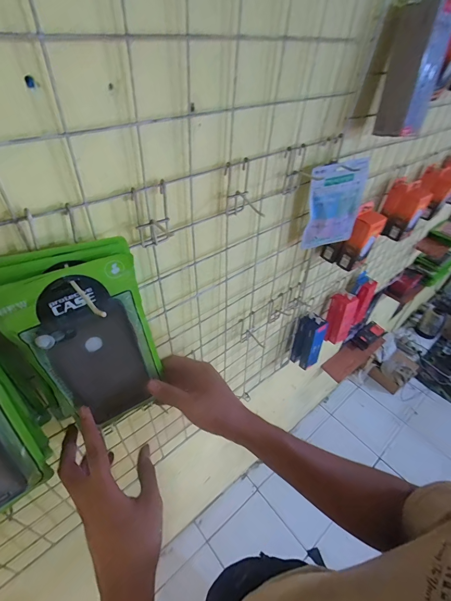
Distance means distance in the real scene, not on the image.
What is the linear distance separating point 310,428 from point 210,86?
5.478 feet

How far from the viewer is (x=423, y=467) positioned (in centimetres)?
153.3

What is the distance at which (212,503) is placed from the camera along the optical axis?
1288 millimetres

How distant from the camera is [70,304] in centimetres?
26.2

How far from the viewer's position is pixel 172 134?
0.301 m

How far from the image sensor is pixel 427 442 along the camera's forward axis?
1.626m

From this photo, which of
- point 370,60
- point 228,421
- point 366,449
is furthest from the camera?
point 366,449

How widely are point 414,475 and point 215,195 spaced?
1787mm

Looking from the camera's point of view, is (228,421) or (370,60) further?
(370,60)

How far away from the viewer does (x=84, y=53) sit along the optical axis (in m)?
0.219

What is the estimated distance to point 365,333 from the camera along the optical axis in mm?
1368

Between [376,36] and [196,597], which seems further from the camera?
[196,597]

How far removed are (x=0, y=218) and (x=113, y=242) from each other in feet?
0.286

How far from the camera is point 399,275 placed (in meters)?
1.296

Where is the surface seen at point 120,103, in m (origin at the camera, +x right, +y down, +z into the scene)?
(-0.089, -0.167, 0.256)

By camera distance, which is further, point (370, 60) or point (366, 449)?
point (366, 449)

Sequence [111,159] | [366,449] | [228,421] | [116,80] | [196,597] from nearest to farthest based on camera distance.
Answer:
[116,80] < [111,159] < [228,421] < [196,597] < [366,449]

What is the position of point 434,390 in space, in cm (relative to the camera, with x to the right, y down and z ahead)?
(131.0, 56.3, 189.2)

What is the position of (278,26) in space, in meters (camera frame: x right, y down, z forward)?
(0.054, -0.278, 0.307)

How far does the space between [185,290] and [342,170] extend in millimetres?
307

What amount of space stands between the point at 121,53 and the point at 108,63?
0.043 ft

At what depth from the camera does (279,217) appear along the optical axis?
1.608 feet

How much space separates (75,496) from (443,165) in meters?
1.157
